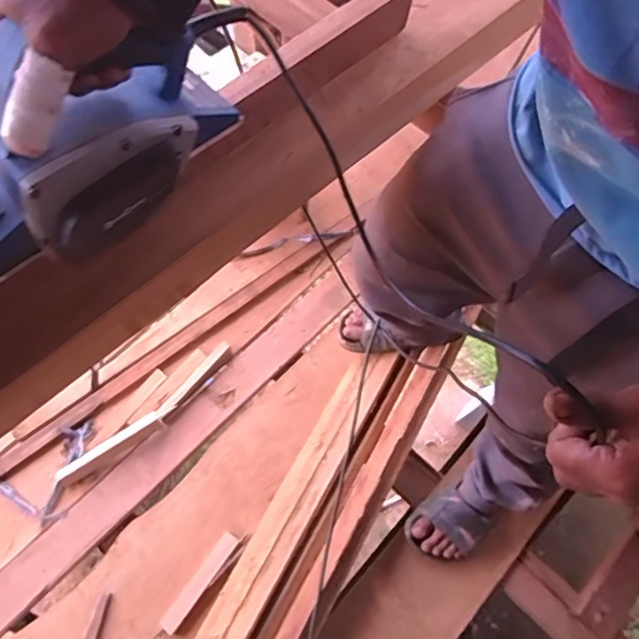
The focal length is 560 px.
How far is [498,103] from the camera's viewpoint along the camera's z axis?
0.526 m

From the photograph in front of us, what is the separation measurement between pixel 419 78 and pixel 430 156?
0.116 meters

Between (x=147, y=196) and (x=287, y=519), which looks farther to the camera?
(x=287, y=519)

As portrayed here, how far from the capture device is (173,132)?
432mm

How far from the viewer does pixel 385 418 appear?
1112mm

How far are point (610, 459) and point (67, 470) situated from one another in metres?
1.035

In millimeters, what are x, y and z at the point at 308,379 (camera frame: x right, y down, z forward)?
(-25, 128, 1213)

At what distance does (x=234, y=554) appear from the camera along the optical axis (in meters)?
1.077

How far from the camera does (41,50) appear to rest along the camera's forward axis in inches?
12.65

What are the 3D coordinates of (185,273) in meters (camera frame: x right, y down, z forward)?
(-0.135, -0.047, 0.555)

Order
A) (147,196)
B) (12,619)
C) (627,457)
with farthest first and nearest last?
(12,619), (147,196), (627,457)

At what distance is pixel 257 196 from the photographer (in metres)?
0.563

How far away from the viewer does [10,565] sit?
3.453ft

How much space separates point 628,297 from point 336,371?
0.798 m

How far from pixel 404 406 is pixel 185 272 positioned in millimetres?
675

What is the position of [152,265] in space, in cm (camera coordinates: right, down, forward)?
(-15.8, -5.2, 52.1)

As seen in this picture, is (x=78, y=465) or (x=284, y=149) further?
(x=78, y=465)

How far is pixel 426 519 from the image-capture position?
1.077m

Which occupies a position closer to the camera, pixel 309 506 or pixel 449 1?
pixel 449 1

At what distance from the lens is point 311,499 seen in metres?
1.052

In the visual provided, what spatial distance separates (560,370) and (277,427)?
0.731 metres

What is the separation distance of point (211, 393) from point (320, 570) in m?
0.412

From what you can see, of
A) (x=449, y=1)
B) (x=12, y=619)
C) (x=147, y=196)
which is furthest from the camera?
(x=12, y=619)
